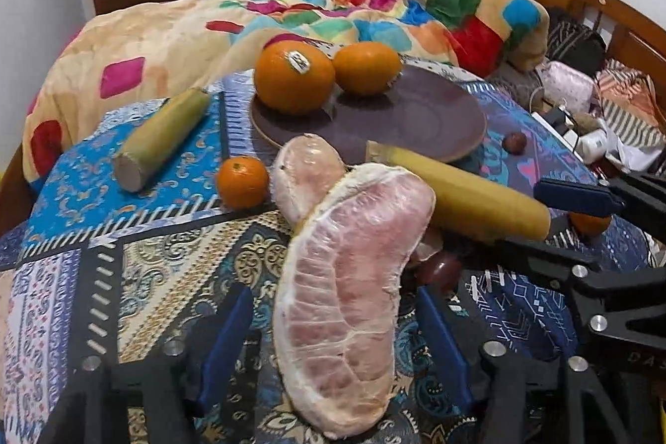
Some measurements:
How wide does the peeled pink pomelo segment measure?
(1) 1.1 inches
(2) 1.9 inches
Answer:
2
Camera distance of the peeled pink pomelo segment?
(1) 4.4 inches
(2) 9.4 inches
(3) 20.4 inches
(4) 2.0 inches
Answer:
1
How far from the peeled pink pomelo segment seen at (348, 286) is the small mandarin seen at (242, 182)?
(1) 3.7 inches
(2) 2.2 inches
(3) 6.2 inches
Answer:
1
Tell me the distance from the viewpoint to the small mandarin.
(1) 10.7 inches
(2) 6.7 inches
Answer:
2
